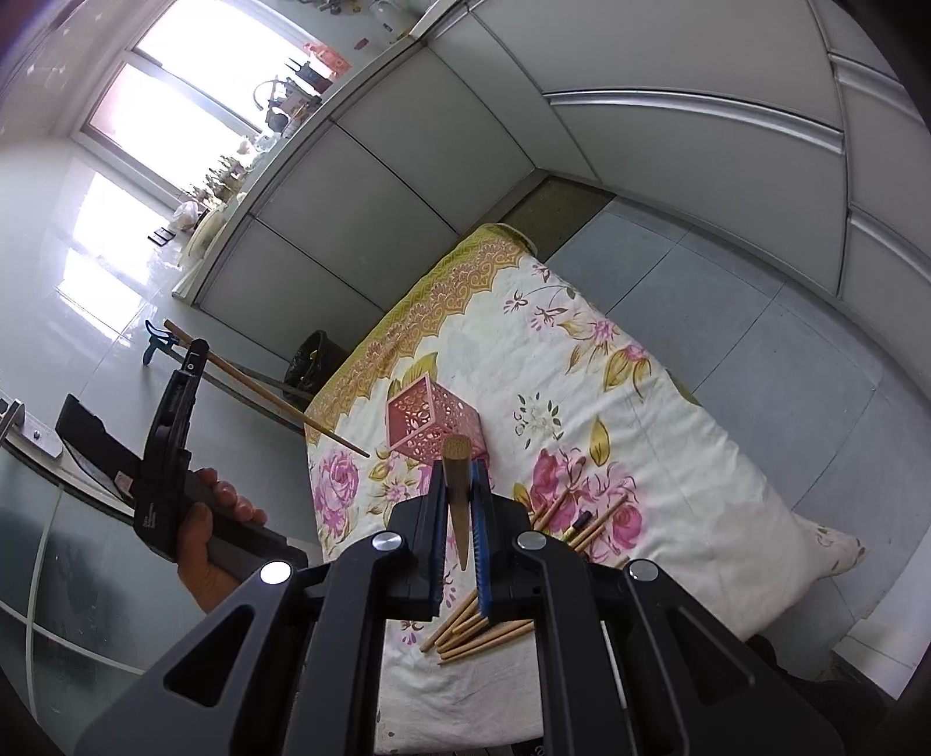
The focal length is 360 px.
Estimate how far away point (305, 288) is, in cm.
116.5
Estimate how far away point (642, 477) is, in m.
0.296
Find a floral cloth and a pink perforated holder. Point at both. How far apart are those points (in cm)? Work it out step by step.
Floral cloth: pixel (586, 421), depth ≈ 36.3 cm
Pink perforated holder: pixel (422, 434), depth ≈ 38.8 cm
Gap in the image plane ≈ 17.6 cm
Depth gap = 38.8 − 36.3 = 2.5 cm
Distance = √(gap in the image plane² + depth gap²) = √(17.6² + 2.5²) = 17.8 cm
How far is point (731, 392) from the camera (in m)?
0.520
